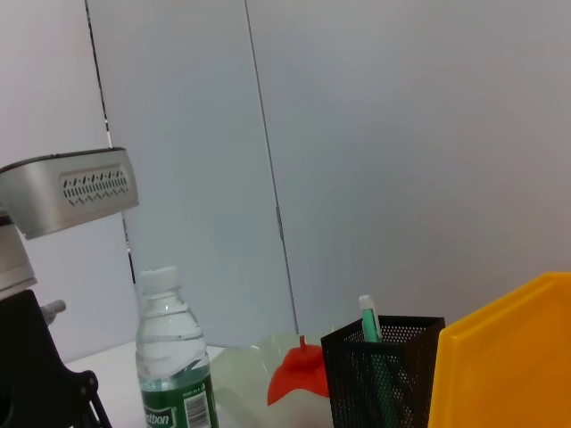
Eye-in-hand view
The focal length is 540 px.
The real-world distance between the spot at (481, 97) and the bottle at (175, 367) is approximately 14.9 inches.
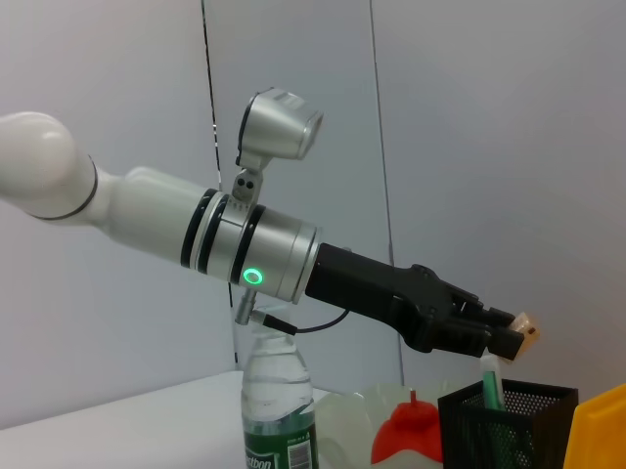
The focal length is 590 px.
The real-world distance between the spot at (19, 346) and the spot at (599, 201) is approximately 30.7 inches.
